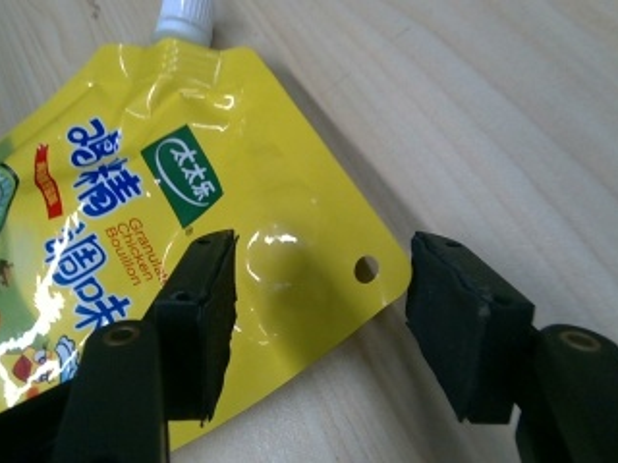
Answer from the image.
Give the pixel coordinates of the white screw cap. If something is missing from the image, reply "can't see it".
<186, 20>
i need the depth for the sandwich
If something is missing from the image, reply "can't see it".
can't see it
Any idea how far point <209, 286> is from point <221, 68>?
I get 104 mm.
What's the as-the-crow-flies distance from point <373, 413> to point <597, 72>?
Best guess: 121 mm.
